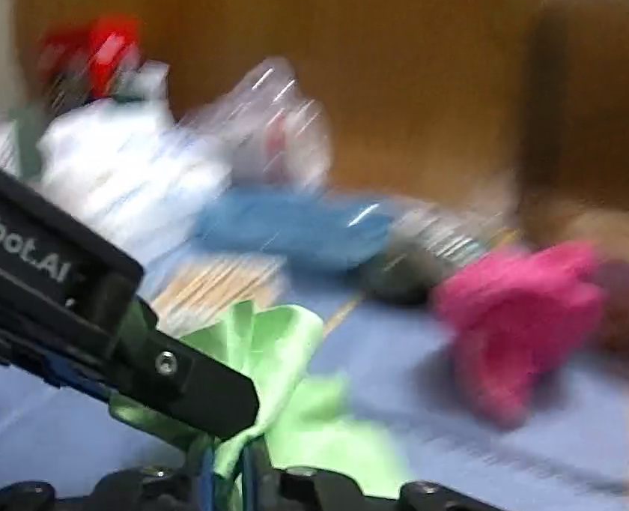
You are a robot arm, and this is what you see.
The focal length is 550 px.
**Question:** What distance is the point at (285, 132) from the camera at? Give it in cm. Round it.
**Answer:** Around 52 cm.

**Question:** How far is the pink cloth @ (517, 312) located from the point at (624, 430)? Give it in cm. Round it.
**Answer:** Close to 7 cm.

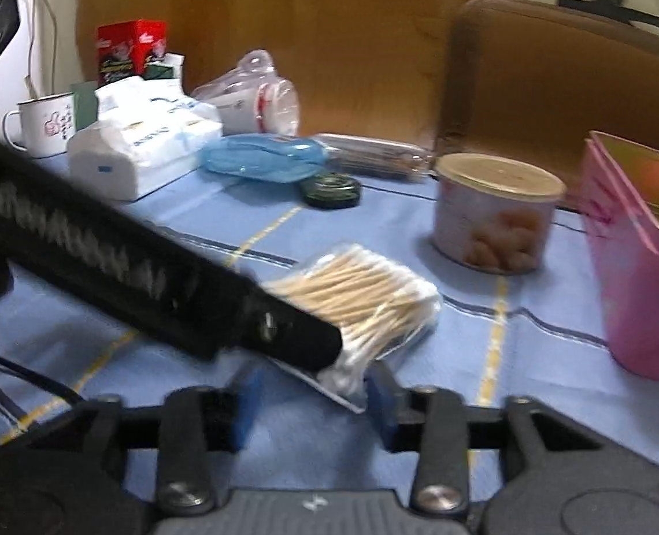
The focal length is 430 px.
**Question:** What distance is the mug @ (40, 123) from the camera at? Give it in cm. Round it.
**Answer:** Around 46 cm.

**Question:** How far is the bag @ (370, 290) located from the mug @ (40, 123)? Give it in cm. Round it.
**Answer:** Close to 54 cm.

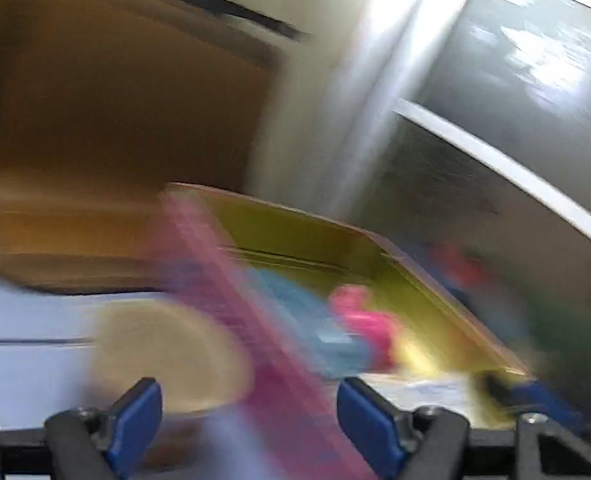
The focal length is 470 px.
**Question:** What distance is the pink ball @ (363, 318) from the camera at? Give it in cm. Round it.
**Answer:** Around 40 cm.

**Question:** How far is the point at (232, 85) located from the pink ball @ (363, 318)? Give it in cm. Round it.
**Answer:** Close to 30 cm.

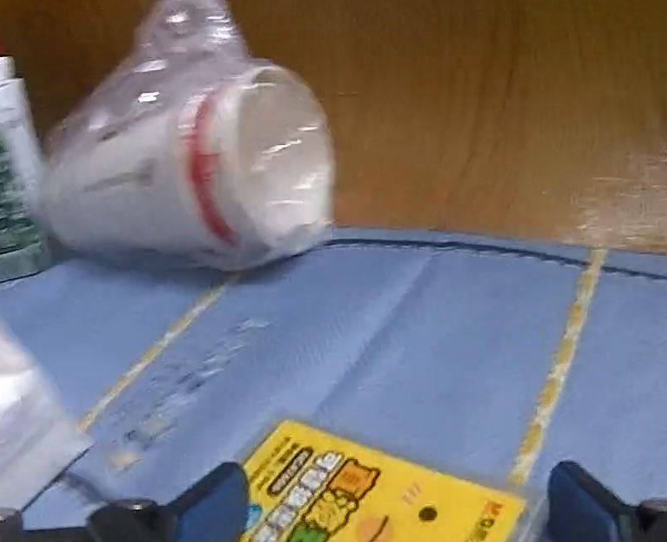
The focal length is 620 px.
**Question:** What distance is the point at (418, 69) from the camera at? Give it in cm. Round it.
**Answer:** Around 30 cm.

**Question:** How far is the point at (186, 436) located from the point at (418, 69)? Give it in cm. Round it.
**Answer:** Close to 21 cm.

